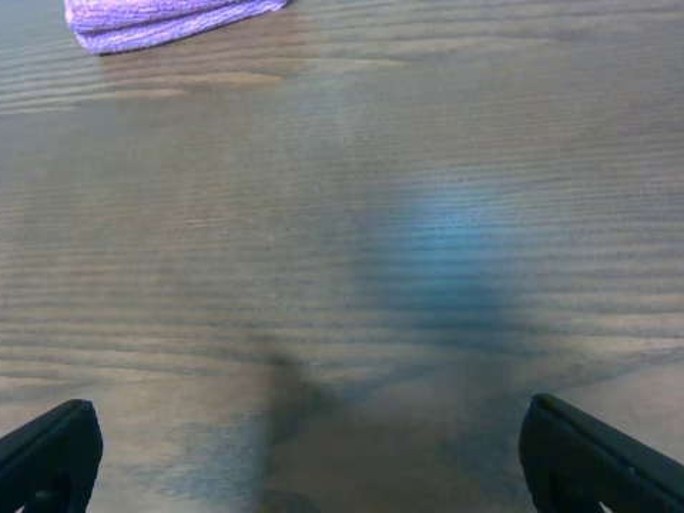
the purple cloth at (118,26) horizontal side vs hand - Left.
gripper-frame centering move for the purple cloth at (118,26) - 12.0 cm to the left / 7.6 cm up.
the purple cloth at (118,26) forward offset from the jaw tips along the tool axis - 26.7 cm.
